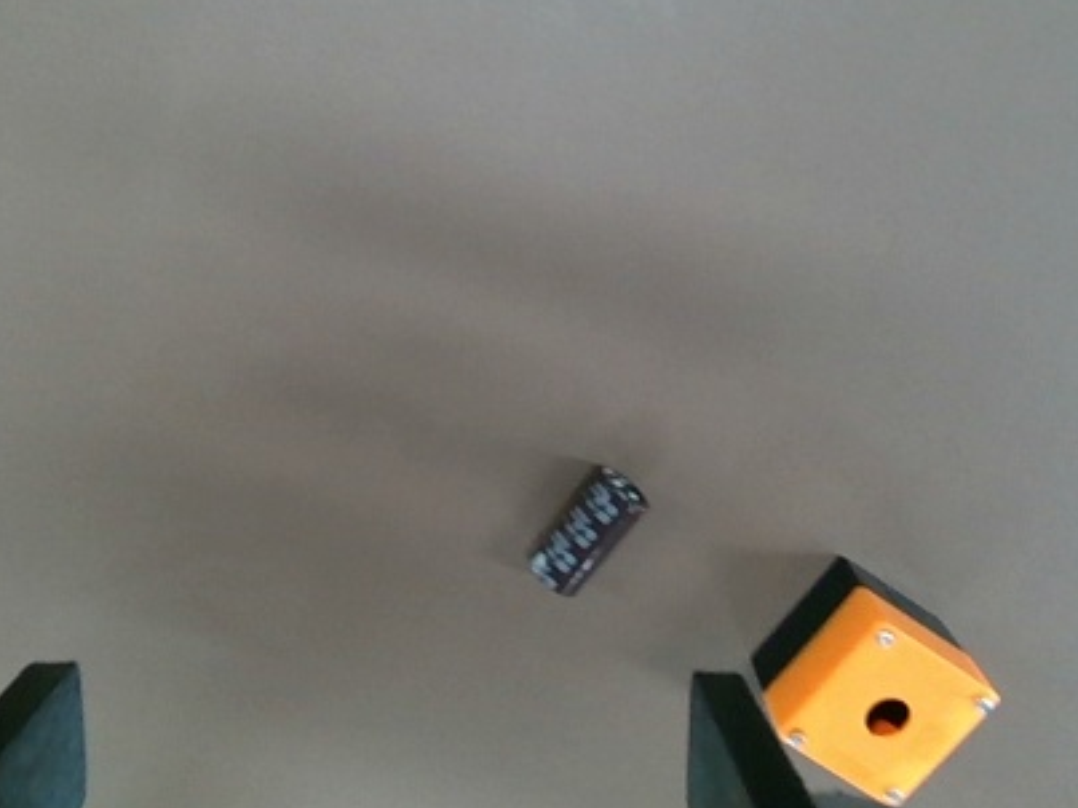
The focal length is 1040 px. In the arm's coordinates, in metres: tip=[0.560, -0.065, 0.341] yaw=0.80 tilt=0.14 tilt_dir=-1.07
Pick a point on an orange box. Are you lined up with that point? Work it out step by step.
Orange box: pixel (876, 710)
Where the gripper would land: (462, 269)
Offset right in the image ≈ 0.198 m
Offset up in the image ≈ -0.208 m
Image right, in the arm's axes = (cos(yaw), sin(yaw)) = (cos(0.80), sin(0.80)) = (0.697, 0.717)
Image up, in the arm's axes = (-sin(yaw), cos(yaw)) = (-0.717, 0.697)
Move = offset right × image right + offset up × image up = 0.198 × (0.697, 0.717) + (-0.208) × (-0.717, 0.697) = (0.287, -0.003) m
Target = tip + move = (0.560, -0.065) + (0.287, -0.003) = (0.847, -0.068) m
Length of the move = √(0.287² + (-0.003)²) = 0.287 m
Lined up (within 0.02 m)? 0.287 ≥ 0.02, so no
